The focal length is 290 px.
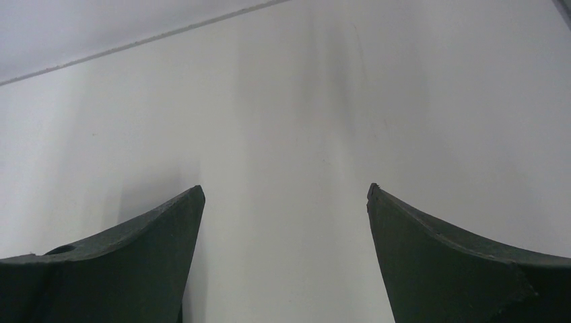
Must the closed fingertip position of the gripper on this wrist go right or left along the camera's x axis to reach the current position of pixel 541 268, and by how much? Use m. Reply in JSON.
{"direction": "right", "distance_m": 0.044}

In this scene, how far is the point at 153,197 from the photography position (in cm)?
38.1

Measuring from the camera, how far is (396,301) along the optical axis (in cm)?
11.0

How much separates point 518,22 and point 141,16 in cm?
55.2

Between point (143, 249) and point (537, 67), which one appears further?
point (537, 67)

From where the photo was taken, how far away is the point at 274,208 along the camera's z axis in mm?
329

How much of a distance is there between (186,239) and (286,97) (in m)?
0.287

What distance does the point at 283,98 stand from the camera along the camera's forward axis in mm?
383

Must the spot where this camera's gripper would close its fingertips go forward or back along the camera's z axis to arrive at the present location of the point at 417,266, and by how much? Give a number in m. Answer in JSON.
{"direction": "back", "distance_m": 0.057}

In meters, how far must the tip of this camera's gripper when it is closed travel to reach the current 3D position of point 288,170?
0.192

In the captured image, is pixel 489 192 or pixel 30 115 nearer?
pixel 489 192

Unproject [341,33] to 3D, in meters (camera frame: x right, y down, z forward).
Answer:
(0.073, -0.177, 0.399)

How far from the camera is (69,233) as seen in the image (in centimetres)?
39.8

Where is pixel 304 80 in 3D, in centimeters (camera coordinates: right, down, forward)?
(2.2, -10.8, 38.5)

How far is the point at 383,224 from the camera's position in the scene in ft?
0.405

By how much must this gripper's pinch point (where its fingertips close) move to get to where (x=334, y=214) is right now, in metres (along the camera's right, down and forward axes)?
(0.051, 0.039, 0.158)

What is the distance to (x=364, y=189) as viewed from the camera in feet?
1.013

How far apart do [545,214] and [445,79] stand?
168mm

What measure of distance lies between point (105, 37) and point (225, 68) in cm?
27.4

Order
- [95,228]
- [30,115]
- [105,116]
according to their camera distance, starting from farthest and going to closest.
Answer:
[30,115]
[105,116]
[95,228]

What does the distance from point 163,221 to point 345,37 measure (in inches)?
14.61

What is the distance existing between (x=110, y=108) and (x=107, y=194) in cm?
15.4

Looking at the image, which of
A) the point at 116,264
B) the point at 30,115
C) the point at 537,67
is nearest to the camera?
the point at 116,264

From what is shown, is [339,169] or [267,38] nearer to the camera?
[339,169]

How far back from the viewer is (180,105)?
0.430 meters

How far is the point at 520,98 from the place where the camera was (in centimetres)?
30.0

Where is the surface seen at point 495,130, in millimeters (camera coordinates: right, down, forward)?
(213, -32, 294)
